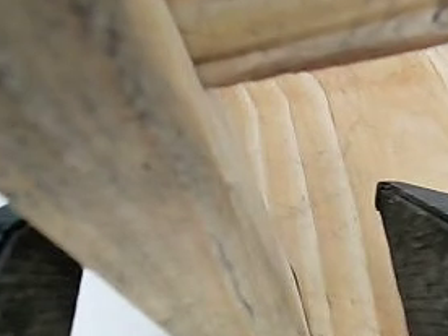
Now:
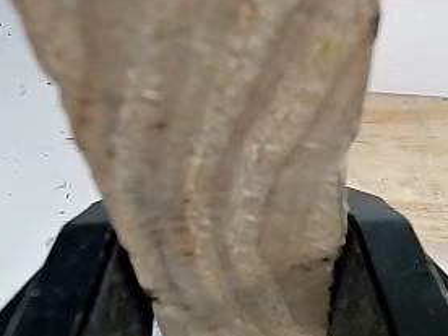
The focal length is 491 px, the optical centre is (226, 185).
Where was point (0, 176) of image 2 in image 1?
out of view
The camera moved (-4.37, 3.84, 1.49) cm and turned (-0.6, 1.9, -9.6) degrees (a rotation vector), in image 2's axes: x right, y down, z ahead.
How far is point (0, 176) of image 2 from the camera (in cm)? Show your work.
Same point in image 1: out of view, so can't triangulate
Depth by eye ≈ 16.0 cm
